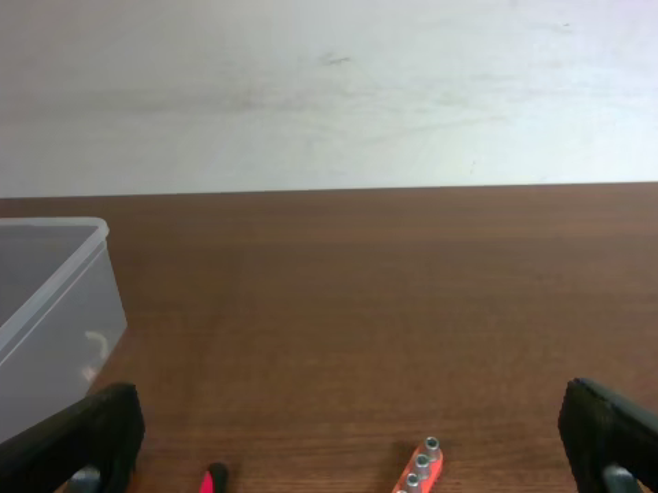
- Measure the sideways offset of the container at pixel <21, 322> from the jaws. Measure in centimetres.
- 18.3 centimeters left
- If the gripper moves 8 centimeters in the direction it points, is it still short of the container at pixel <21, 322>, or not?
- yes
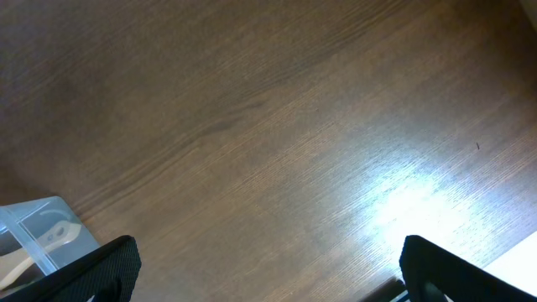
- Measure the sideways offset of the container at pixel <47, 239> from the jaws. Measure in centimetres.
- 23.1 centimeters left
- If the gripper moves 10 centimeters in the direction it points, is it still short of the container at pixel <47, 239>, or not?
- yes
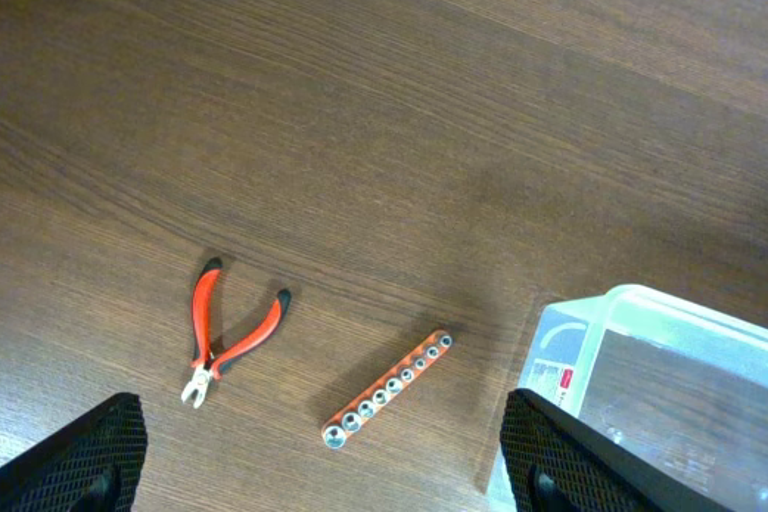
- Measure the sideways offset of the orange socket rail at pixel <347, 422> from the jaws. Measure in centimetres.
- 1.5 centimeters right
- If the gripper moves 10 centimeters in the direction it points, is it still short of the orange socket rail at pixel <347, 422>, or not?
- yes
